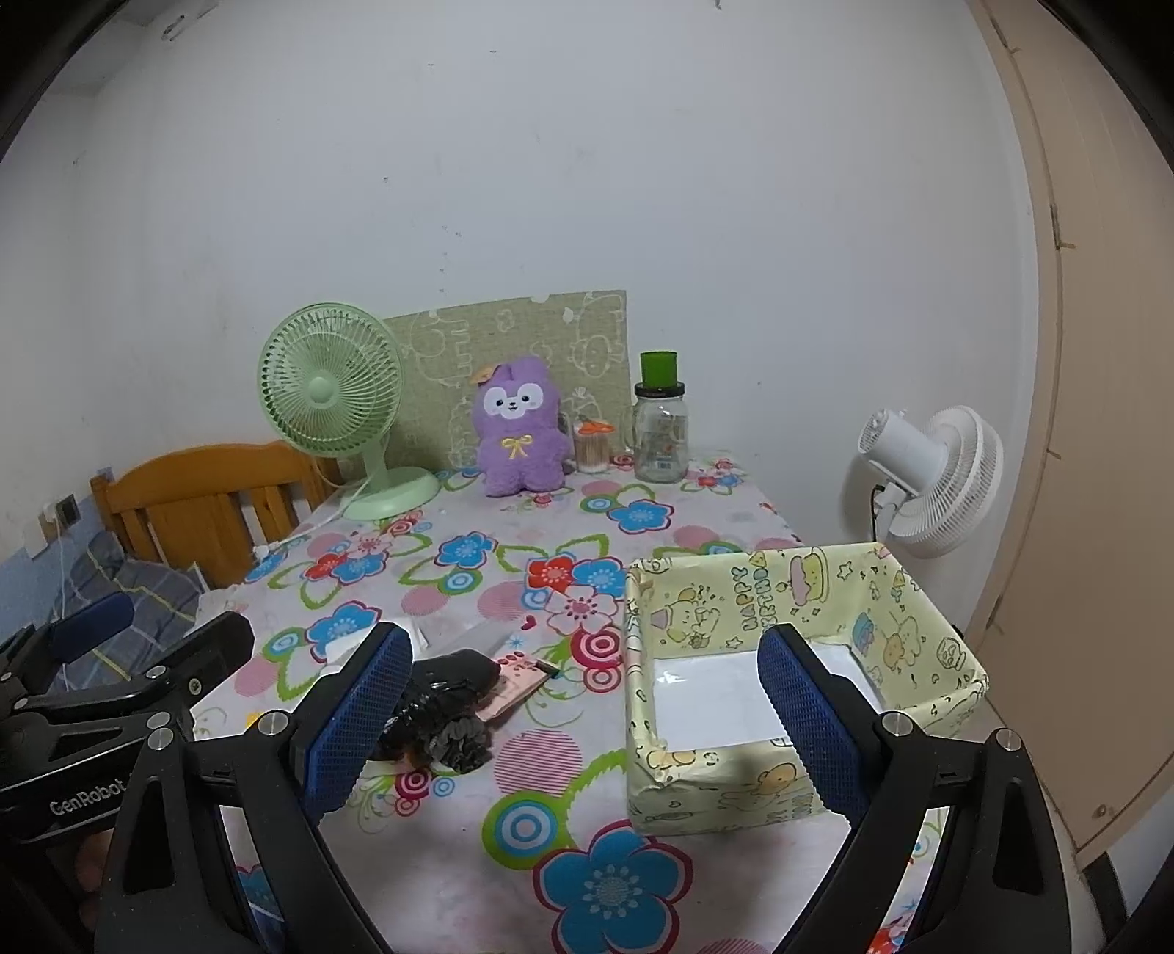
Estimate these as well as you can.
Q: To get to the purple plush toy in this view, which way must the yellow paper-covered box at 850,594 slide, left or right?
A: Left.
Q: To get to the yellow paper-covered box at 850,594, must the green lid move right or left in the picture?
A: Right.
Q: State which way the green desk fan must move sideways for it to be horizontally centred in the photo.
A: Right.
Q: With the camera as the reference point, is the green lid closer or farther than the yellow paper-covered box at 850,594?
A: Farther.
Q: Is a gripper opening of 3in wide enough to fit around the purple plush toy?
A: No.
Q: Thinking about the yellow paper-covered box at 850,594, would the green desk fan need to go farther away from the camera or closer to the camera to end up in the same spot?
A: Closer.
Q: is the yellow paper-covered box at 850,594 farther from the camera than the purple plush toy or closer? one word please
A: Closer.
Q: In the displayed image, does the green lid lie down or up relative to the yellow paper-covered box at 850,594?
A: Up.
